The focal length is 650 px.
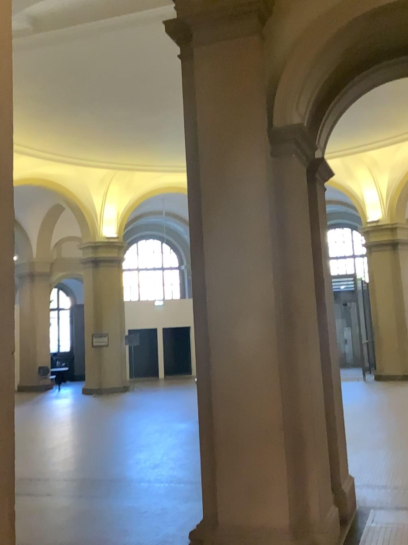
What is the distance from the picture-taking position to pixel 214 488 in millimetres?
4785

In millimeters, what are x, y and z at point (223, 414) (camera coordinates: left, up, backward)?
(-145, -1037, -4822)

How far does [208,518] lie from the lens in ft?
15.7

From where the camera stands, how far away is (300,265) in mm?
4870

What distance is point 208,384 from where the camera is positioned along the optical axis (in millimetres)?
4876

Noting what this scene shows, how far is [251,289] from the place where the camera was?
4.83 metres

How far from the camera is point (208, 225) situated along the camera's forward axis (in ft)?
16.2

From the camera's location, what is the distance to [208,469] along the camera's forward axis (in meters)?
4.80

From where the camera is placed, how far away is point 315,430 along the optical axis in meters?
4.87

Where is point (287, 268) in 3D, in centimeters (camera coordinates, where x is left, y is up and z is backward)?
(-63, 3, -484)

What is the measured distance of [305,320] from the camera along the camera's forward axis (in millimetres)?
4887

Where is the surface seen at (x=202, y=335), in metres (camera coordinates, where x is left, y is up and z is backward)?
(0.01, -0.47, -4.91)
